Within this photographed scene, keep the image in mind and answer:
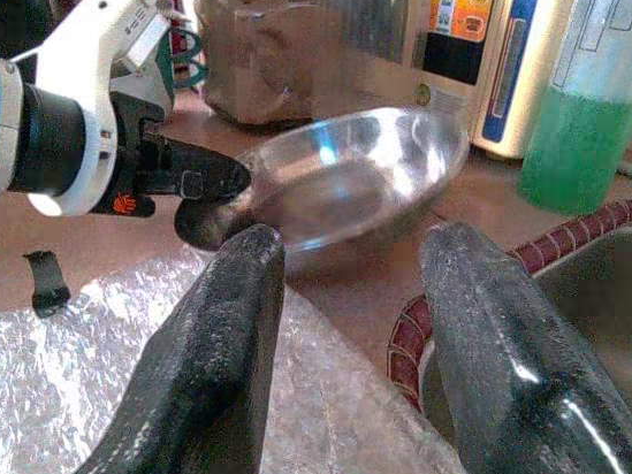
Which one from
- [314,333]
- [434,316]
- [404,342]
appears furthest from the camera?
[404,342]

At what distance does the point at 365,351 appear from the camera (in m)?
0.206

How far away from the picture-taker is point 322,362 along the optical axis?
0.177m

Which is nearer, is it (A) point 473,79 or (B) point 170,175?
(B) point 170,175

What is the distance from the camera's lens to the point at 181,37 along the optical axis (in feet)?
1.455

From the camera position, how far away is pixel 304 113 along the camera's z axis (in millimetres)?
424

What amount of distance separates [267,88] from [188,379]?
0.370 meters

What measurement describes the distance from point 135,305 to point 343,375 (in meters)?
0.096

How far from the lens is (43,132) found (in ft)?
0.607

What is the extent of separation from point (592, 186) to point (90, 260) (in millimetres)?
322

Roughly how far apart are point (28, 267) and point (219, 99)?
0.238 metres

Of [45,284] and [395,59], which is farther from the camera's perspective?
[395,59]

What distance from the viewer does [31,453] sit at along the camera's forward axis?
144 millimetres

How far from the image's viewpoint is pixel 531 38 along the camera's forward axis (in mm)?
307

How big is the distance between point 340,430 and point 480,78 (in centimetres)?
29.3

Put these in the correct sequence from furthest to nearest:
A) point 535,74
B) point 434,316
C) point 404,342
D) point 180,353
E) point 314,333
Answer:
1. point 535,74
2. point 404,342
3. point 314,333
4. point 434,316
5. point 180,353

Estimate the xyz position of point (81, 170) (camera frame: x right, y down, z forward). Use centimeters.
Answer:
(-10.3, -2.9, 20.2)

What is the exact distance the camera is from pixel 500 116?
0.343 meters

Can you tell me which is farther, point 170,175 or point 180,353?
point 170,175

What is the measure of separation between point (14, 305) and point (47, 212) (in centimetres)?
4.9

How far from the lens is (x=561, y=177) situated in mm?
314

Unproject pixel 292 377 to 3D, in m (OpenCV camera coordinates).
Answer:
(-0.009, 0.051, 0.171)

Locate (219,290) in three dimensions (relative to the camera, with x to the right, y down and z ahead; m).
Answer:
(-0.015, 0.008, 0.072)
